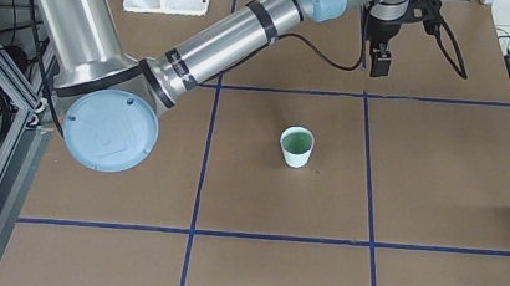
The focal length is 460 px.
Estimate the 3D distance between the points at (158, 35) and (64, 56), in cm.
77.7
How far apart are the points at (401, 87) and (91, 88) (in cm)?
88.0
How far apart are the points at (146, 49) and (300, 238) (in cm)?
70.4
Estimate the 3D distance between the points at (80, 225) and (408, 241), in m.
0.731
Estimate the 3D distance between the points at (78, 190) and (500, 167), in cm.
100.8
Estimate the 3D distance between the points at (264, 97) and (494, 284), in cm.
68.3
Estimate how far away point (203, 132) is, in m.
1.167
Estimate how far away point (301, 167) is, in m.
1.114
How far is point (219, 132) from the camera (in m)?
1.170
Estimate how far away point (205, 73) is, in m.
0.786
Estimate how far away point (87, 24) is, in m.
0.591
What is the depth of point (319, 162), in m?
1.122
